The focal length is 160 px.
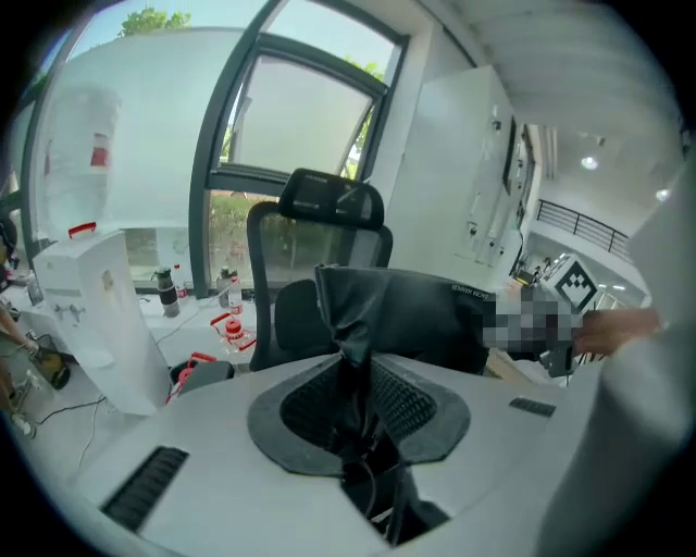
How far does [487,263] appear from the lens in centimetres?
82.8

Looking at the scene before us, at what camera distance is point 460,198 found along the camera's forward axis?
50.2 cm

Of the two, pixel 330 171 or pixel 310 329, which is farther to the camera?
pixel 330 171

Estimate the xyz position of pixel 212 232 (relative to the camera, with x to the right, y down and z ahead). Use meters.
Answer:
(-0.779, -0.258, 0.750)

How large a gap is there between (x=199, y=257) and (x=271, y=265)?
0.603 meters

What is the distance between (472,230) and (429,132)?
1.668ft

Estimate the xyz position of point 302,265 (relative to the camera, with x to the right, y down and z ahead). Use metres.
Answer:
(-0.151, -0.037, 0.507)

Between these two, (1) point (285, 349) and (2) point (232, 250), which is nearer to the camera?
(1) point (285, 349)

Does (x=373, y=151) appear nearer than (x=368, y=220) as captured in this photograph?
No

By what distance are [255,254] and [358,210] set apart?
1.199ft

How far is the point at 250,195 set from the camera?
780 millimetres

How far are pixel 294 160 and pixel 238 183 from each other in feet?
1.411

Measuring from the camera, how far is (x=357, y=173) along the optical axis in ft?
3.091

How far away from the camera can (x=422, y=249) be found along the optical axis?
656 mm

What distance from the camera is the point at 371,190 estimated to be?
53.3 centimetres

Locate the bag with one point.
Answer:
(419,317)

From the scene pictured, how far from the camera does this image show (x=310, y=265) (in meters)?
0.517

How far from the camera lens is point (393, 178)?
2.577 feet
